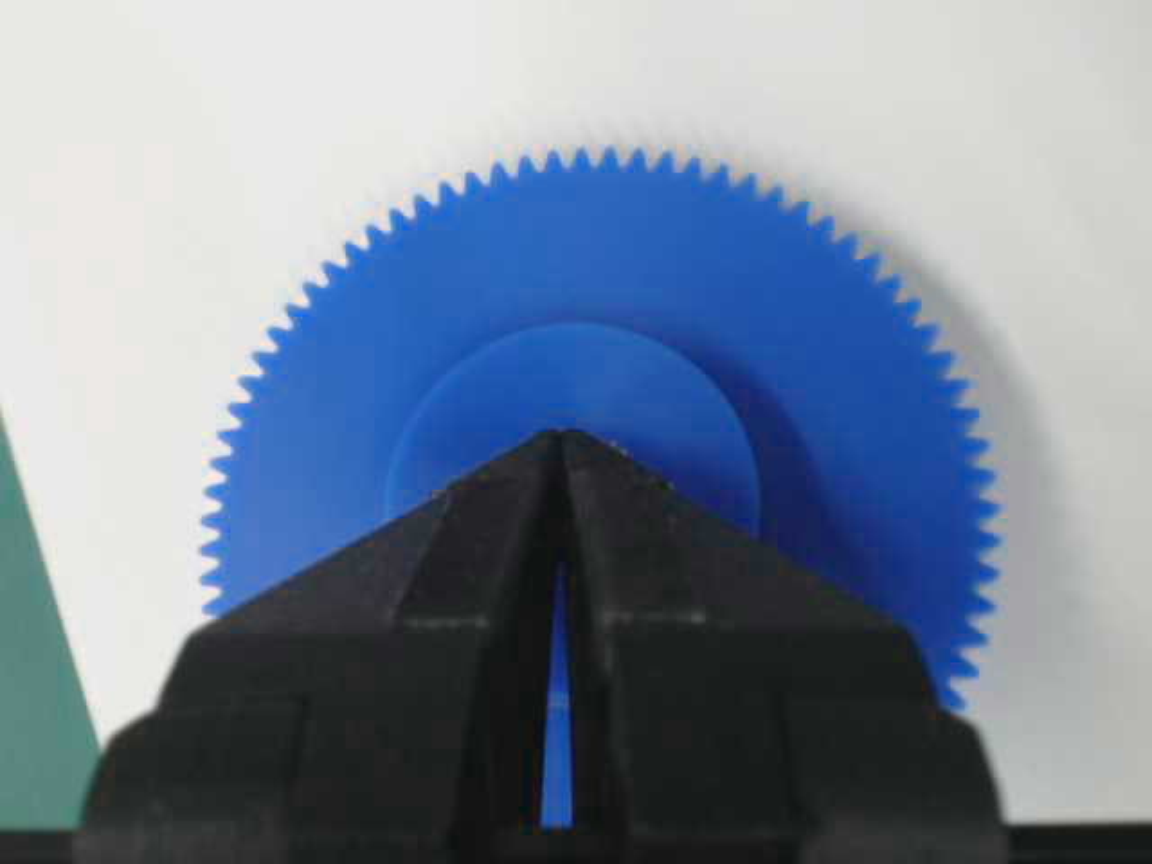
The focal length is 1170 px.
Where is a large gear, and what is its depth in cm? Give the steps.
Position in the image: (638, 260)
Endpoints: (258, 361), (981, 451)
Size in pixels = √((981 - 258)² + (451 - 361)²) = 729 px
Actual size ≈ 10.7 cm
Depth = focal length · actual size / size in pixels = 1170 · 10.7 / 729 = 17.2 cm
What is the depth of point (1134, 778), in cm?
16.5
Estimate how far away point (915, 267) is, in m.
0.179
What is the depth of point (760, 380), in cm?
16.9
